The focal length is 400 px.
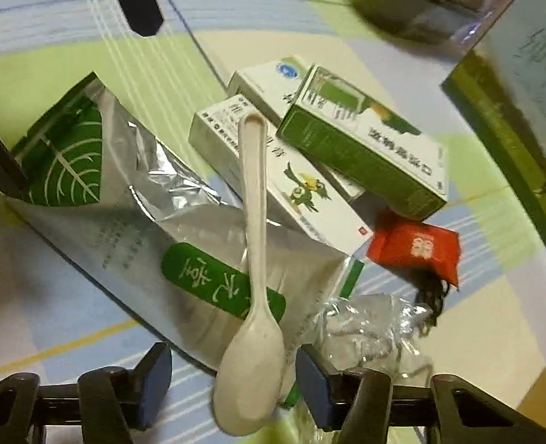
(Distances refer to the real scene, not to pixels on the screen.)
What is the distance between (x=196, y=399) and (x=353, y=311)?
86mm

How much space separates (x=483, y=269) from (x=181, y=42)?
30.8cm

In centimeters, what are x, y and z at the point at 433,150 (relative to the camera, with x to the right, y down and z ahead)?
(10.9, -4.9, 25.6)

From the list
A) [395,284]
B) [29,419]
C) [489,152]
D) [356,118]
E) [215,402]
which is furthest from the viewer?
[489,152]

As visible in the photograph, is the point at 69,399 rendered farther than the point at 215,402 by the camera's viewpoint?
No

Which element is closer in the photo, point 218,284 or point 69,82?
point 218,284

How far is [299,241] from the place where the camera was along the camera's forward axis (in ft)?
0.634

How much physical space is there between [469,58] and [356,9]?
0.159 meters

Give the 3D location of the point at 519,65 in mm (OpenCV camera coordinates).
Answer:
(263, -169, 347)

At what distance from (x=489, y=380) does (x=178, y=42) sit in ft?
1.153

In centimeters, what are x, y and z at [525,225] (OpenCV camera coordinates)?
(27.4, -0.2, 37.6)

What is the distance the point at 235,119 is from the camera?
24.1 centimetres

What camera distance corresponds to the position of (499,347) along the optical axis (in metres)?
0.272

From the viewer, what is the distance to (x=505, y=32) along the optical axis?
0.347 meters

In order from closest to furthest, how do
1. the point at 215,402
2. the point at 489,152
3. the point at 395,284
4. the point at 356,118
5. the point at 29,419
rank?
the point at 29,419
the point at 215,402
the point at 356,118
the point at 395,284
the point at 489,152

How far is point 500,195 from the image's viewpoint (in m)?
0.379

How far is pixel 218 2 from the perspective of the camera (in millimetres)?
353

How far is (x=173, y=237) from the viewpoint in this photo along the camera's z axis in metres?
0.159

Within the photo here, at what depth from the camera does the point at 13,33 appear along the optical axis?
0.240m

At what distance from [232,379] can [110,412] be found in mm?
96

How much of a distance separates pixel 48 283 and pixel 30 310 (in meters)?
0.016

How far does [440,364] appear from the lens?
0.240m

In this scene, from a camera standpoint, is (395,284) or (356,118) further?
(395,284)
